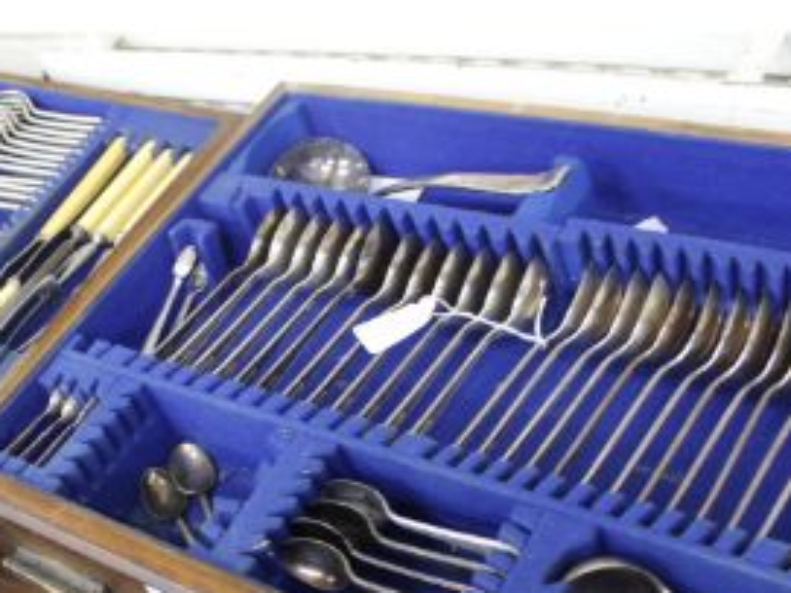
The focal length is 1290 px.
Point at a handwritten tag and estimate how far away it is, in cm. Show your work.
Pixel: (395, 325)
Edges: (357, 340), (433, 305)
Size in pixels = √((433 - 357)² + (340 - 305)²) = 84 px
True size ≈ 4.2 cm
Distance from the camera = focal length · true size / size in pixels = 1290 · 4.2 / 84 = 64.5 cm
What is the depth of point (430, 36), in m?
0.801
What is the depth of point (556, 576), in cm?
50.2
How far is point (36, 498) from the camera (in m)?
0.574
